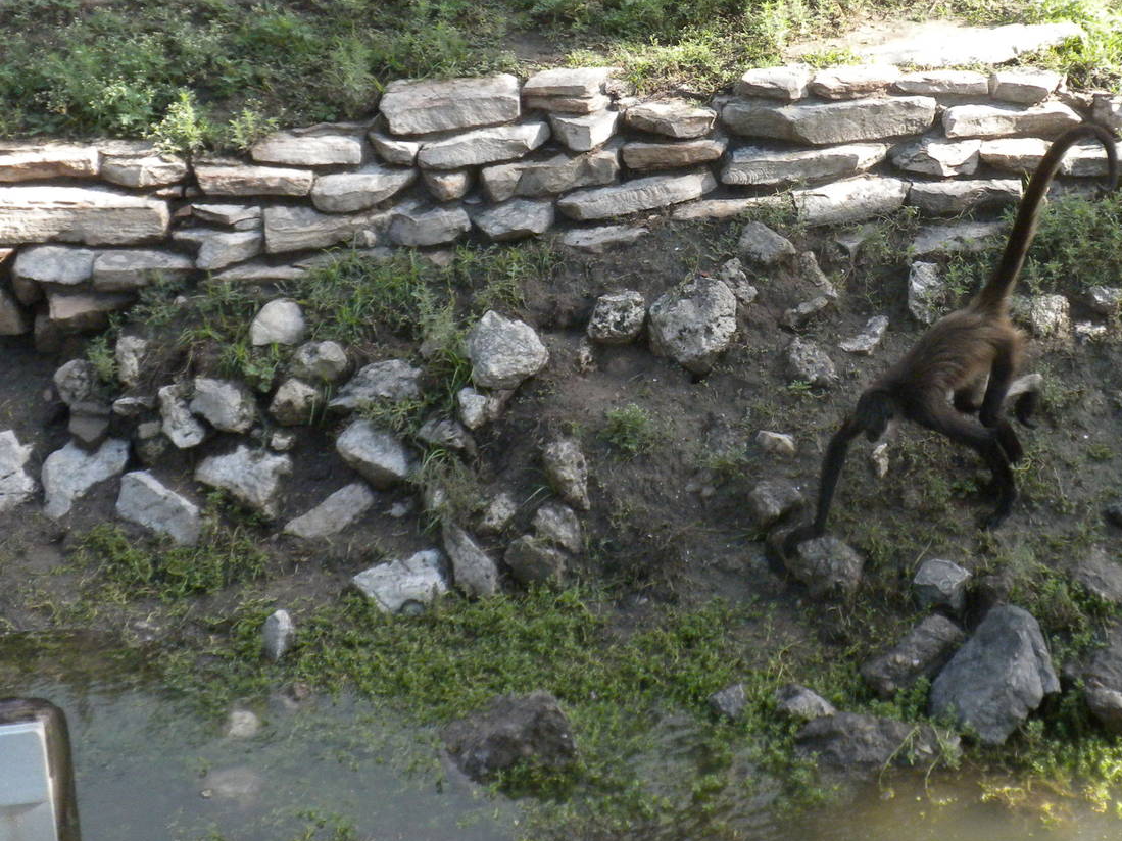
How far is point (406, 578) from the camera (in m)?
5.774
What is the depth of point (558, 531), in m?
5.793
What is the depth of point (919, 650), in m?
6.445
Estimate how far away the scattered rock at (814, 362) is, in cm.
657.6
